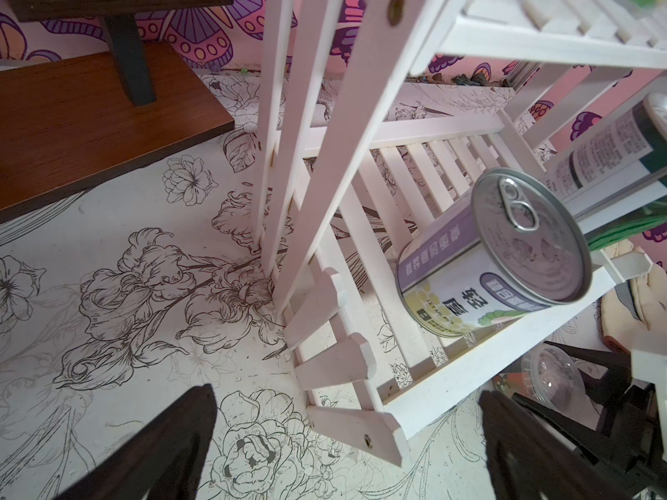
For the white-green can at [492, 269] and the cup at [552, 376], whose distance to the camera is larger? The cup is farther.
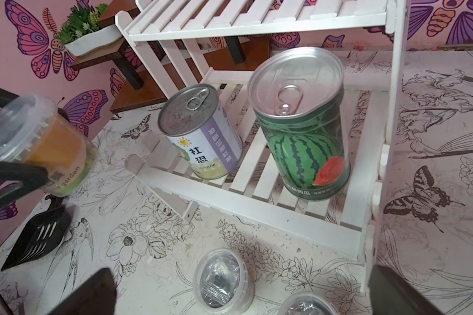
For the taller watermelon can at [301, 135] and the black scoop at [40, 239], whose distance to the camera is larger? The black scoop is farther.
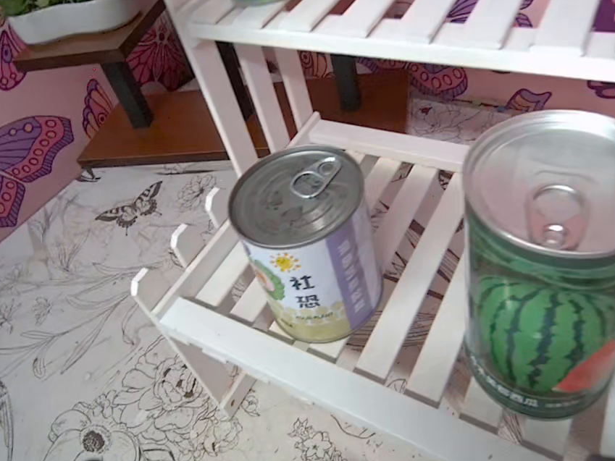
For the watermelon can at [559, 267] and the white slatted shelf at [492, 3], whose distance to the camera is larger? The white slatted shelf is farther.
